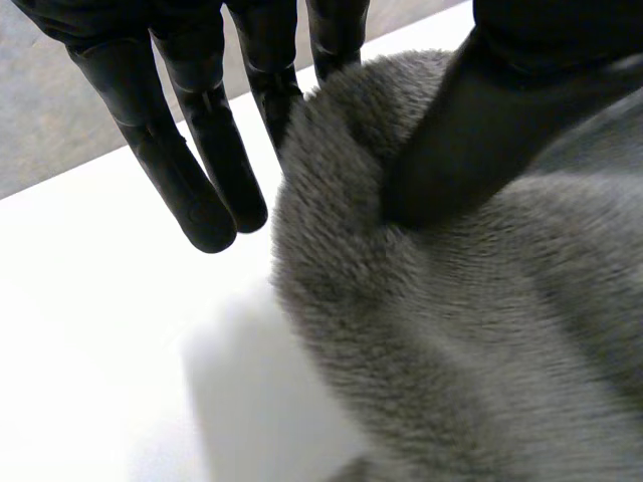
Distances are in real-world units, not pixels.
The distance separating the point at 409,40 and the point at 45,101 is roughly 0.53 metres.
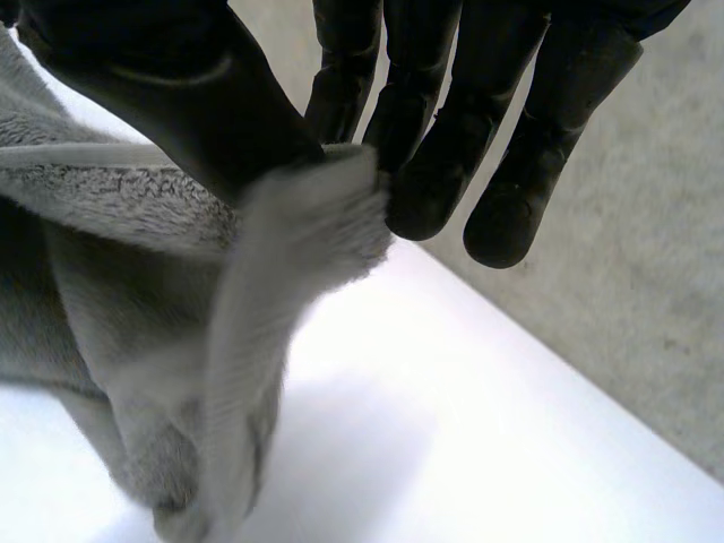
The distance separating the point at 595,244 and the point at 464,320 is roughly 0.20 metres.
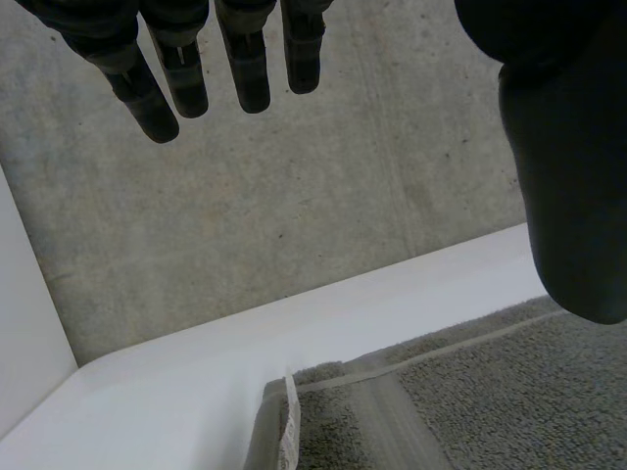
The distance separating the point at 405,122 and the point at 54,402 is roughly 0.64 metres.
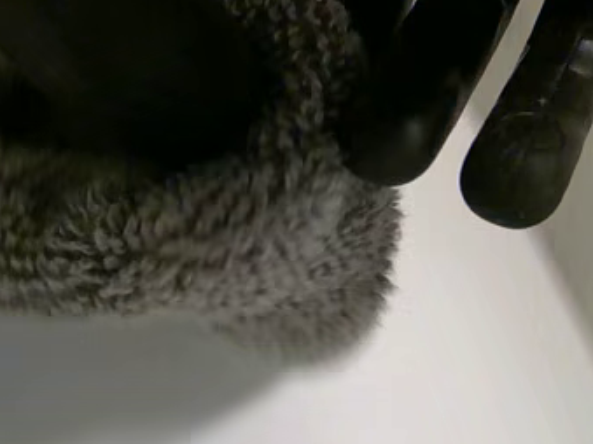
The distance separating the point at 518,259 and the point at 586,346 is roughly 0.13 metres.
